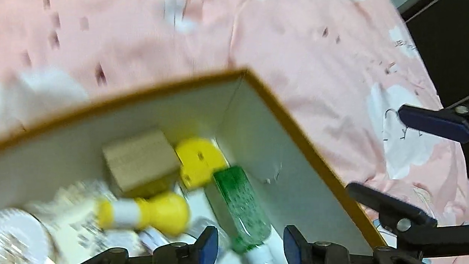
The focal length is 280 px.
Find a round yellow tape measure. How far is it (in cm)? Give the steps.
Pixel: (198, 159)
Endpoints: (193, 137), (208, 183)
Size in pixels = √((208 − 193)² + (183 − 137)²) = 48 px
Real size ≈ 5.0 cm
Distance from the camera = focal length × real size / size in pixels = 280 × 5.0 / 48 = 29.2 cm
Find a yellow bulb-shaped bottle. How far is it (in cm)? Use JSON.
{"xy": [157, 214], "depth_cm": 20.7}
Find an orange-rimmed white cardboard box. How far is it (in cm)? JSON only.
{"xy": [291, 125], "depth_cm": 22.2}
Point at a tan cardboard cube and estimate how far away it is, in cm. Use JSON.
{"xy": [140, 159], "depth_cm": 20.5}
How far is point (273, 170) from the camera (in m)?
0.253
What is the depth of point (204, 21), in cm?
30.0
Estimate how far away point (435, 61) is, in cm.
156.2
